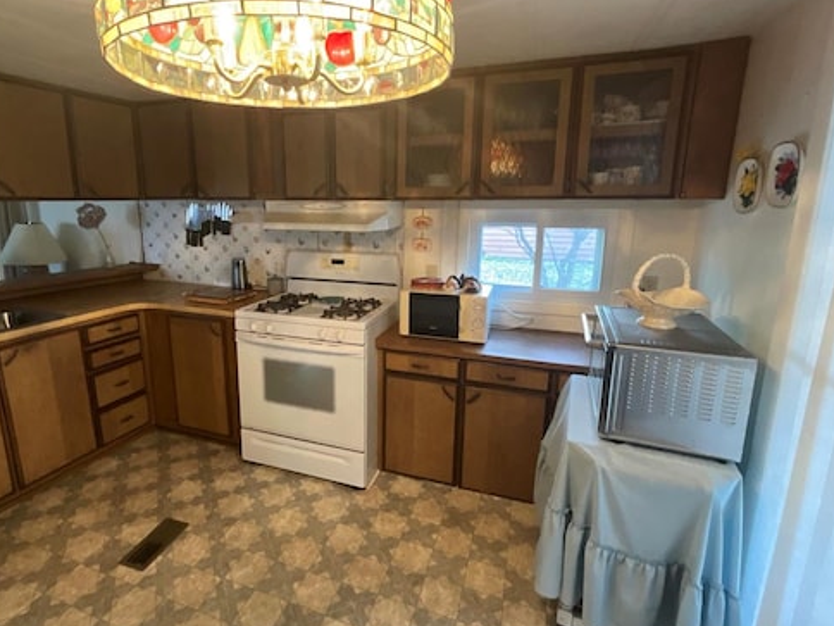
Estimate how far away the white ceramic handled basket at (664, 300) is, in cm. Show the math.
Endpoints: (624, 302), (689, 266)
Physical span ≈ 27.5 cm
Apparent span = √((689 − 624)² + (302 − 266)²) = 74 px
Focal length ≈ 440 px
Distance = focal length × physical span ÷ apparent span = 440 × 27.5 ÷ 74 = 163.5 cm
